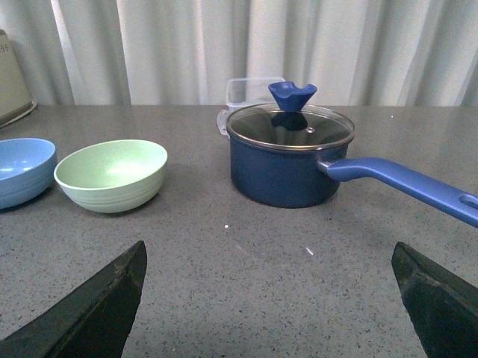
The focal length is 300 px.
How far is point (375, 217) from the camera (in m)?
0.371
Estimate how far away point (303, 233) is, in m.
0.344
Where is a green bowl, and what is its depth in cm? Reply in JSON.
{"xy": [113, 174], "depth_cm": 43.5}
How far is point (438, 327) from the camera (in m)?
0.080
